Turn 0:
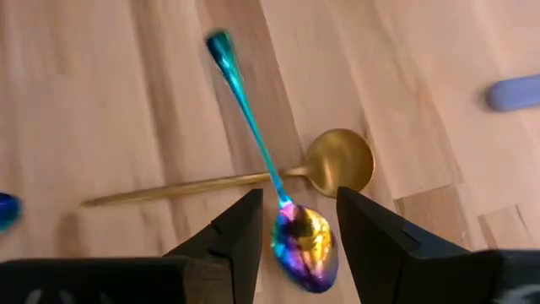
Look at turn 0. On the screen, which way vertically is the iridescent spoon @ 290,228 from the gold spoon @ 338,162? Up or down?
Down.
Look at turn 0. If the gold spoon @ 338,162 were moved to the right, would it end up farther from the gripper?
Yep.
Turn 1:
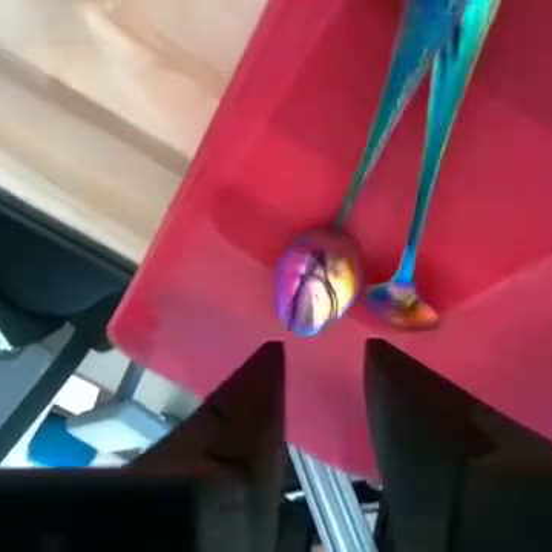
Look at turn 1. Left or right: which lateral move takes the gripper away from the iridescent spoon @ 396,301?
Left.
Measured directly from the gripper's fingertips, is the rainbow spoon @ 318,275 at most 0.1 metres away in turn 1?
Yep.
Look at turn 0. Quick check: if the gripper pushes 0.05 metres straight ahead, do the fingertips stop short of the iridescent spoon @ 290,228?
Nope.
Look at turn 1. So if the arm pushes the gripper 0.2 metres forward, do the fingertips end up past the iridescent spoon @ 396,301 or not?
Yep.
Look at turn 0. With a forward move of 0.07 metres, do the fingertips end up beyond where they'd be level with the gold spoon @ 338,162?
Yep.
